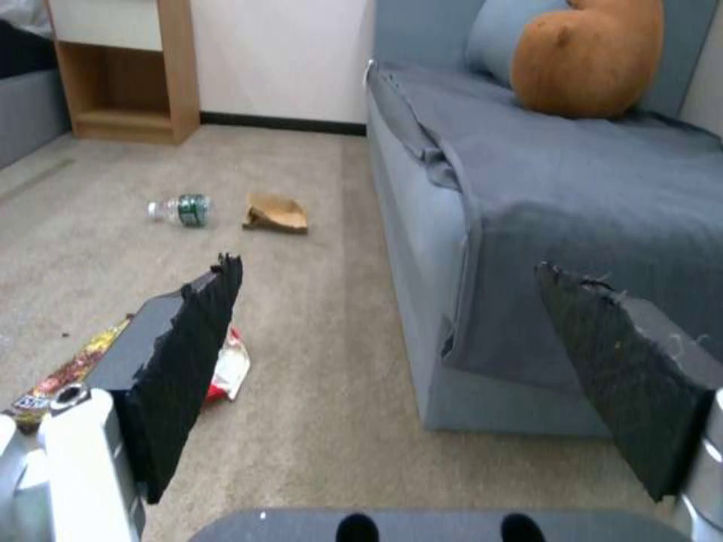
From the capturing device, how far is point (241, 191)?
1.226 meters

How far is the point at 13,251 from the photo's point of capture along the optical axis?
0.860 m

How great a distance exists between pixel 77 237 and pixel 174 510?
735 mm

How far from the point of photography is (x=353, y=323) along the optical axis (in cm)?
76.9

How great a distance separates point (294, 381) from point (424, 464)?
24.0 cm

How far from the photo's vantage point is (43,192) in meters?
1.096

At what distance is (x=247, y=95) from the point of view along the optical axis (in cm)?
177.6

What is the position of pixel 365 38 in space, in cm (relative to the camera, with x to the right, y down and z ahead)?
(1.3, -82.1, 171.5)

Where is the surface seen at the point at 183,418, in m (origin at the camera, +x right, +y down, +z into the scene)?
(-0.037, 0.023, 0.075)

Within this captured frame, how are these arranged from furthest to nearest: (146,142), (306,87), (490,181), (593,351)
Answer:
(306,87) > (146,142) > (490,181) > (593,351)

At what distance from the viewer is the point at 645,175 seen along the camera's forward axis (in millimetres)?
514

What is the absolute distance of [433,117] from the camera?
0.662 meters

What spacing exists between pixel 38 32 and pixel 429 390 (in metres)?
1.708

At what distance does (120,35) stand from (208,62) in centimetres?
39.6

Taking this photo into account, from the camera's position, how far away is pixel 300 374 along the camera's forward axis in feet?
2.131

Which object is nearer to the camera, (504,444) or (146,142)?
(504,444)

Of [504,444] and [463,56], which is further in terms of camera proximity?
[463,56]

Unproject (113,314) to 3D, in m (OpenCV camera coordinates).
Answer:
(-0.495, 0.062, 0.725)

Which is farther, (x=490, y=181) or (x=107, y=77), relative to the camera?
(x=107, y=77)

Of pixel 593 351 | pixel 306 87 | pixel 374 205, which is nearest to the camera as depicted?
pixel 593 351

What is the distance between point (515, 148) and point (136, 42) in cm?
145.3

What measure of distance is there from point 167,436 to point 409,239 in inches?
20.25

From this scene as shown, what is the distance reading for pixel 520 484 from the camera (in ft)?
1.738
